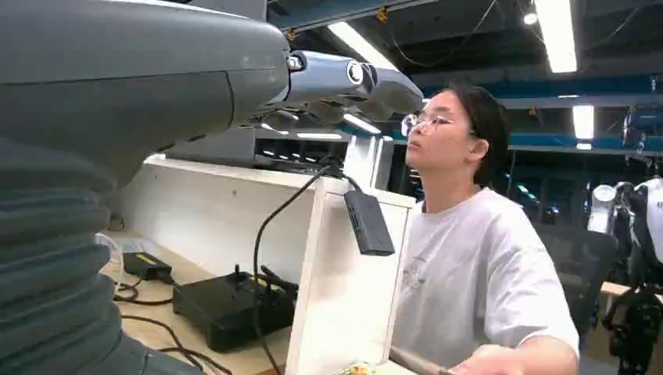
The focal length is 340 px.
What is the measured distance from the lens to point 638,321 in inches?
52.02
